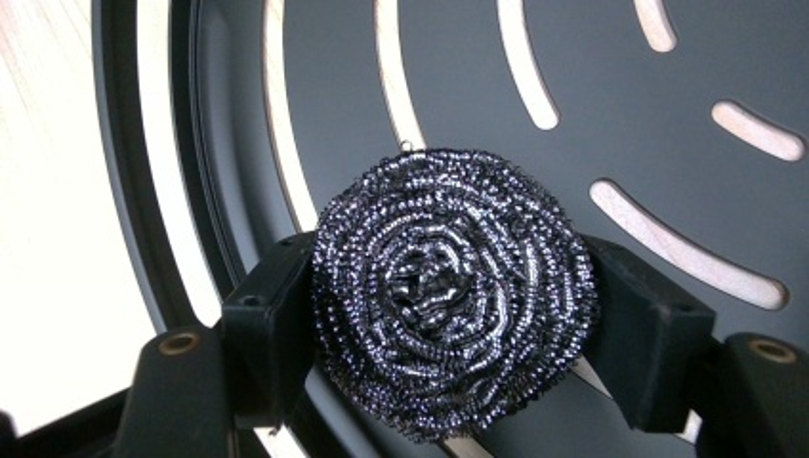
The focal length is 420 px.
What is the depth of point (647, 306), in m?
0.066
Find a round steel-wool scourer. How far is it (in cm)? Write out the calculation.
Location: (453, 285)
Opposite edges: (324, 367), (562, 212)
Size in the image = sqrt((562 - 324)^2 + (367 - 212)^2) = 284 px
Actual size: about 5.0 cm
Depth = focal length * actual size / size in the image = 420 * 5.0 / 284 = 7.4 cm
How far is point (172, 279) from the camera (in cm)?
14.0
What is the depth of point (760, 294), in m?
0.111
